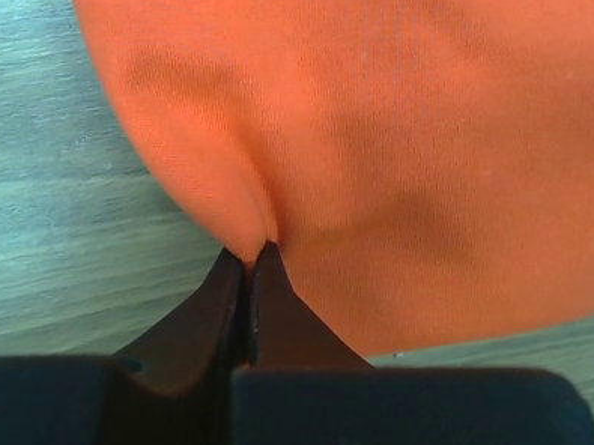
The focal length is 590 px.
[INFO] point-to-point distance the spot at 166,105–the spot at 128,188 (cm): 2.4
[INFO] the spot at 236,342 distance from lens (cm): 8.6
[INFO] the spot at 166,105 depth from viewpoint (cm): 13.1
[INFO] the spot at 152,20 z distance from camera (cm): 12.5
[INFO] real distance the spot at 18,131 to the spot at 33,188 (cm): 1.4
